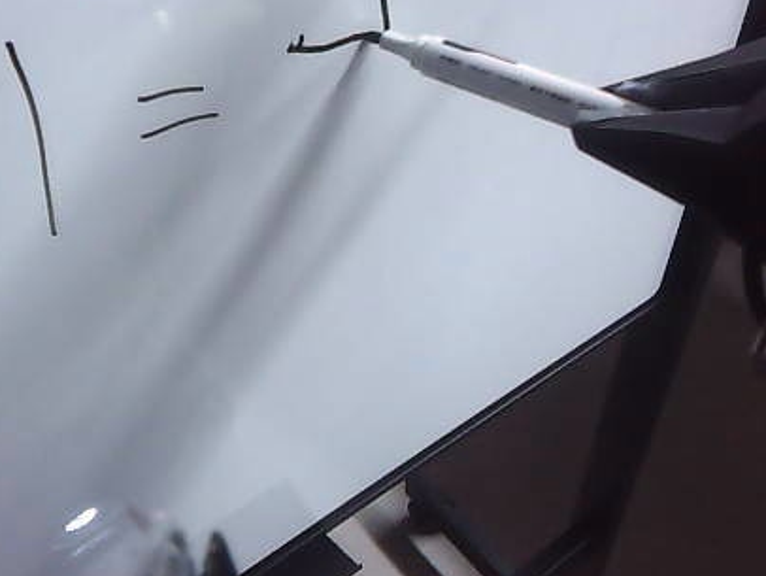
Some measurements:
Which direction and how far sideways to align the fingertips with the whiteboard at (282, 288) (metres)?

Right 0.010 m.

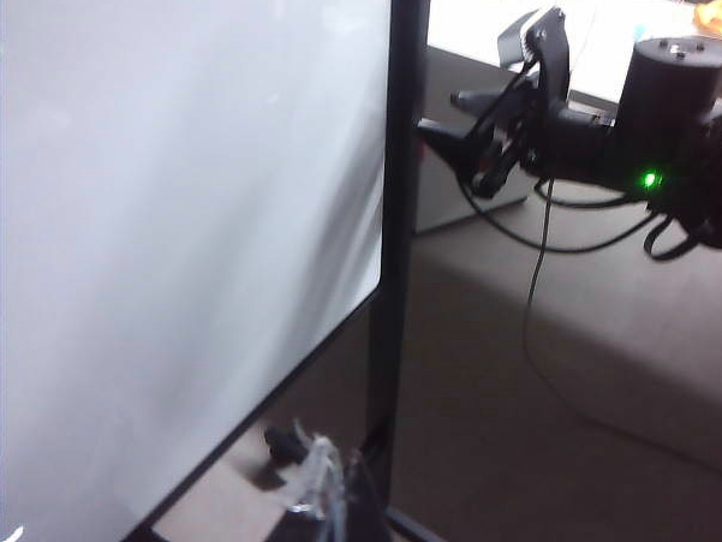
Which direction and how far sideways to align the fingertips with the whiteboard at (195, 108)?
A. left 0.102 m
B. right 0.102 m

A. left 0.102 m

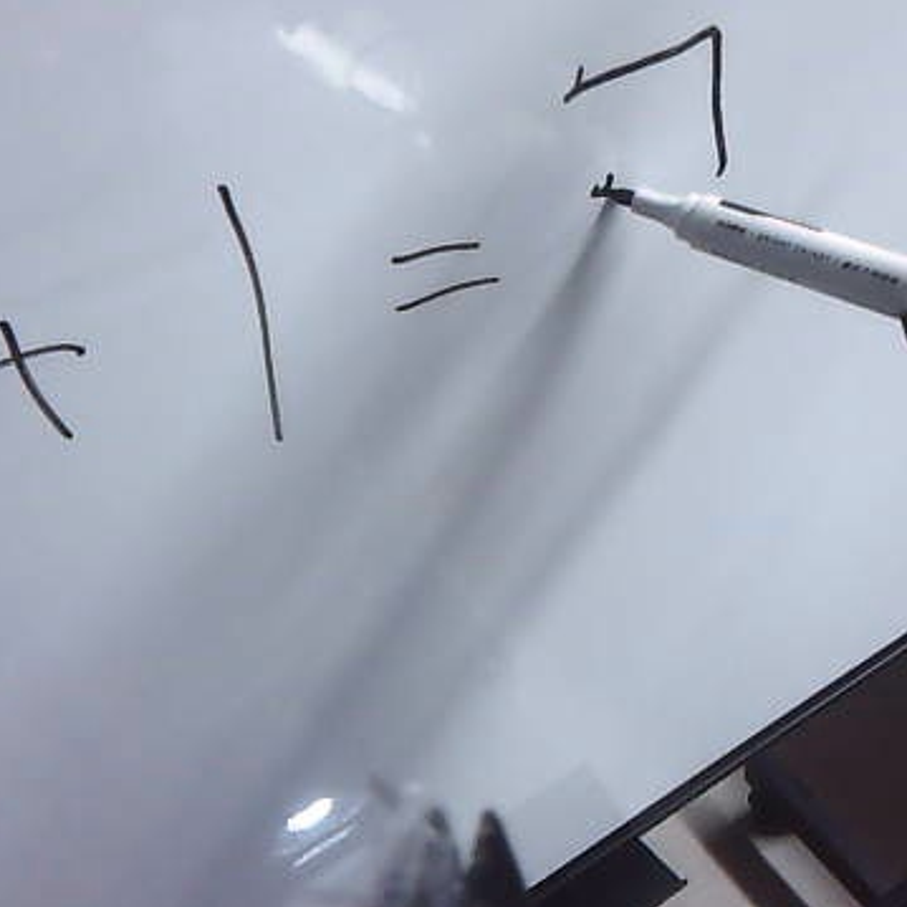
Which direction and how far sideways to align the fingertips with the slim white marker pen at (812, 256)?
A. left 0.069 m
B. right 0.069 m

B. right 0.069 m

